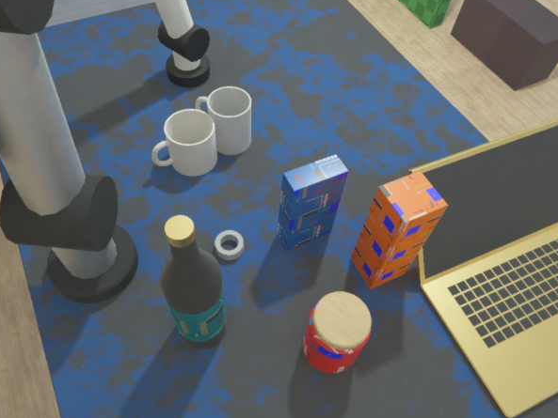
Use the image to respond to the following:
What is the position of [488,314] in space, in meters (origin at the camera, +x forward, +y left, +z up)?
(0.758, -0.344, -0.173)

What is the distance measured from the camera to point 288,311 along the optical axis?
0.755 meters

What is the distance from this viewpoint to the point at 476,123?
1.901m

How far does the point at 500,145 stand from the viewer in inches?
29.25

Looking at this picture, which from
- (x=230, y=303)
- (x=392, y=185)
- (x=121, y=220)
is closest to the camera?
(x=392, y=185)

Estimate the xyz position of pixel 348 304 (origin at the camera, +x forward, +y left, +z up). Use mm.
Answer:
(634, -95, -132)

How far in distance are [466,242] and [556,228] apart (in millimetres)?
213

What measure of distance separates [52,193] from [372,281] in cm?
49.6

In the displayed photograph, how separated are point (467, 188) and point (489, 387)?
0.306 m

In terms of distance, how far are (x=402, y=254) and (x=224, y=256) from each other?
29.6 centimetres

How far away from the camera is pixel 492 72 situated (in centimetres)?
208.8

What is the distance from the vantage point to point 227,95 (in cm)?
90.4

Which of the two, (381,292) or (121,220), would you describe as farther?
(121,220)

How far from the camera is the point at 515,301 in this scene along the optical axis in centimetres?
77.4

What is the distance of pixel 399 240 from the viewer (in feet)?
2.144

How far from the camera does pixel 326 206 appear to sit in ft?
2.468

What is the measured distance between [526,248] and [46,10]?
81.8cm

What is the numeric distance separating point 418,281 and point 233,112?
19.15 inches

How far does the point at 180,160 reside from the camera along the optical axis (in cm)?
86.3

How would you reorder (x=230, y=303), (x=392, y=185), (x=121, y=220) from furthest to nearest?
(x=121, y=220) > (x=230, y=303) > (x=392, y=185)

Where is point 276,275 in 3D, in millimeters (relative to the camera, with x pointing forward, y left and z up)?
(789, 5, -114)

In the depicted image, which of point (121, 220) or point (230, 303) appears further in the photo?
point (121, 220)

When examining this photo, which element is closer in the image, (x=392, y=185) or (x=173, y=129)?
(x=392, y=185)
